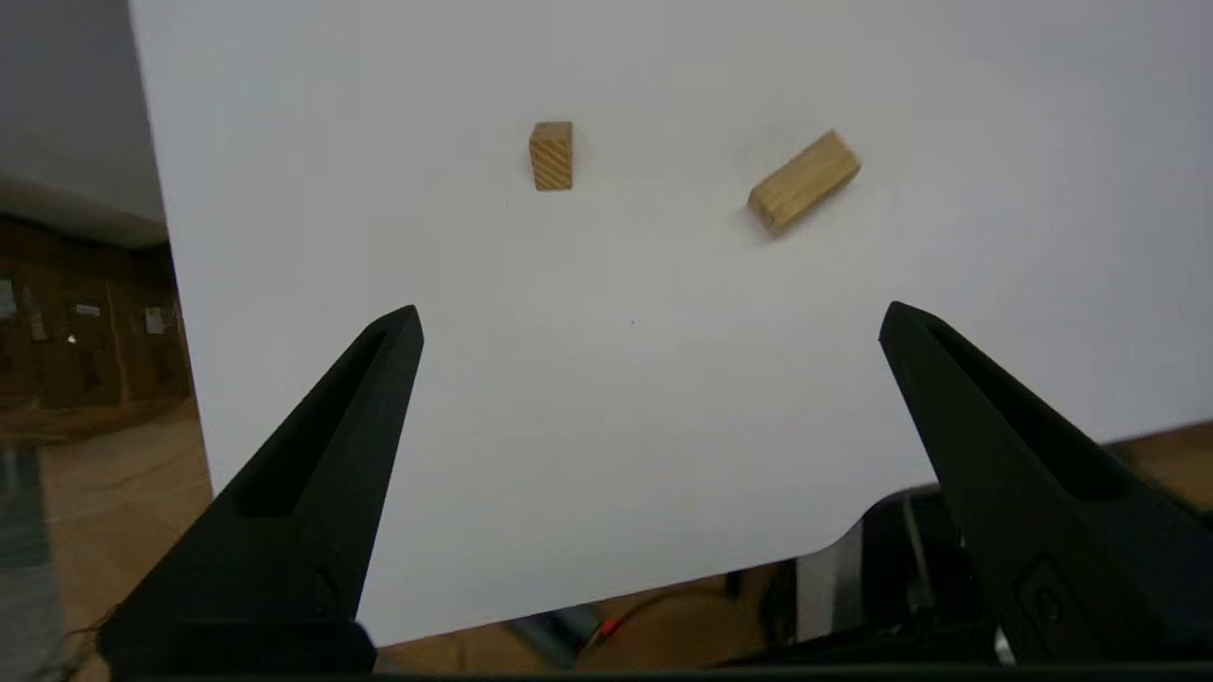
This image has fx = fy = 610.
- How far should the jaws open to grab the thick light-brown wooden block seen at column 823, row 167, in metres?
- 0.030 m.
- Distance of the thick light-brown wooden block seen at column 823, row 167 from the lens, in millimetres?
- 361 mm.
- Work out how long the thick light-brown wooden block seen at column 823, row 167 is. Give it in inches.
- 2.5 in.
